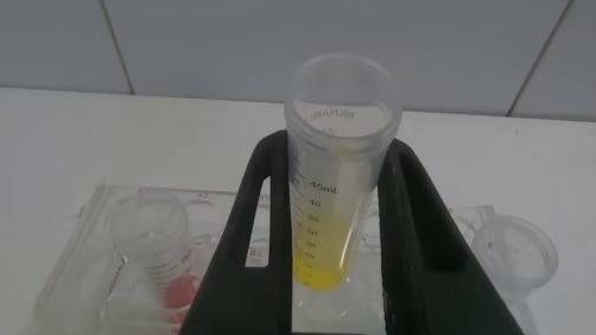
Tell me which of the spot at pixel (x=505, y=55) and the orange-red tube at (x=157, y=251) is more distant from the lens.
The spot at pixel (x=505, y=55)
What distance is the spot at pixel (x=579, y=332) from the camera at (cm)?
25.3 cm
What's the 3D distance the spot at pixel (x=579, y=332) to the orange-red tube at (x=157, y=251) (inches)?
10.8 in
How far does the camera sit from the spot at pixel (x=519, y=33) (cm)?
33.6 cm
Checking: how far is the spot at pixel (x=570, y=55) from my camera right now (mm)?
348 mm
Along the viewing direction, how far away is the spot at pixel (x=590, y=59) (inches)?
13.8 in
